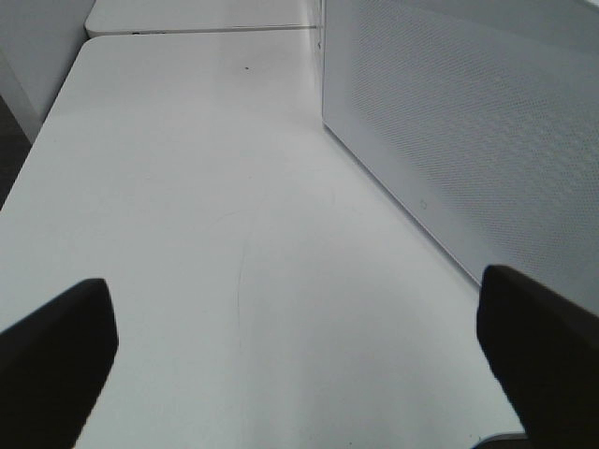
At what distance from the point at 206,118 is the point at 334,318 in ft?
0.999

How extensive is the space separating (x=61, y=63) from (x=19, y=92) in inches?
4.36

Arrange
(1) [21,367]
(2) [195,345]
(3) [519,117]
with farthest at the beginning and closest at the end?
1. (2) [195,345]
2. (3) [519,117]
3. (1) [21,367]

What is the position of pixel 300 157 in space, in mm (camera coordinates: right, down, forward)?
(4, -52, 517)

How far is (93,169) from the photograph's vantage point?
51.2cm

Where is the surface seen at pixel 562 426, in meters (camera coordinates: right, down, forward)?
(0.051, 0.043, 0.090)

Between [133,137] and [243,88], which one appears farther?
[243,88]

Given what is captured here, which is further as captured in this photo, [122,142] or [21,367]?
[122,142]

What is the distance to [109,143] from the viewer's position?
0.540 m

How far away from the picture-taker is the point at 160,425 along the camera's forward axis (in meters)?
0.336

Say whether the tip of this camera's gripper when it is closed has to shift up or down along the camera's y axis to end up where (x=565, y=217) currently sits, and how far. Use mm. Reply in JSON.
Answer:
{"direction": "up", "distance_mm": 23}

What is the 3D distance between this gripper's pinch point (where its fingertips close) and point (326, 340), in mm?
268

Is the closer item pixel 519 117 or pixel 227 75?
pixel 519 117

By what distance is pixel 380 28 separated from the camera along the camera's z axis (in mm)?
381

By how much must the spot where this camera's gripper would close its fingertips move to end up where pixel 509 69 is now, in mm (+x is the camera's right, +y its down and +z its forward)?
(130, -114, 164)

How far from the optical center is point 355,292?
0.404 metres

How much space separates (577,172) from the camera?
0.887ft

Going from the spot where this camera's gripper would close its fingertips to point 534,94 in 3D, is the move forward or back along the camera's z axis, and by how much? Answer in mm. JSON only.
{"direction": "forward", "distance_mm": 156}

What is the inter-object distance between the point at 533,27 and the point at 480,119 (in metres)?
0.074

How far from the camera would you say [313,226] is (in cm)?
45.3

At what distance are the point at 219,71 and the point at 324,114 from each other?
0.187m

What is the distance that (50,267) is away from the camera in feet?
1.406

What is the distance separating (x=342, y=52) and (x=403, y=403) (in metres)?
0.314

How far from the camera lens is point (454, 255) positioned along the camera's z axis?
41.9 centimetres

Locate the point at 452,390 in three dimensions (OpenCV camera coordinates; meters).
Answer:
(0.116, 0.140, 0.348)

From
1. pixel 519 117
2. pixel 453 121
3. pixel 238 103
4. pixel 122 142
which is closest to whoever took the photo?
pixel 519 117

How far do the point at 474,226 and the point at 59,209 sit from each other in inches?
15.68
